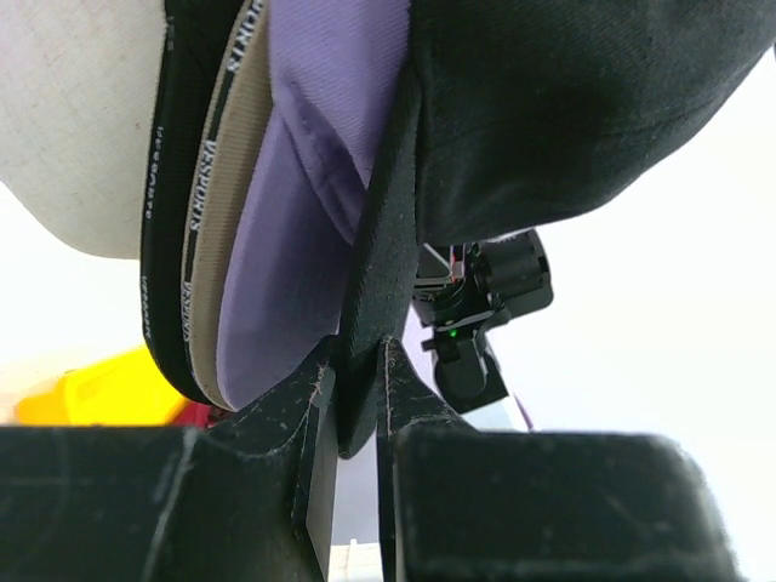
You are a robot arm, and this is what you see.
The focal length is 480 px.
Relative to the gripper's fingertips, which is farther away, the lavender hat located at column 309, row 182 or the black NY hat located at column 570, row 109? black NY hat
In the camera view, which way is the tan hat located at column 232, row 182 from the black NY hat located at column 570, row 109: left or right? left
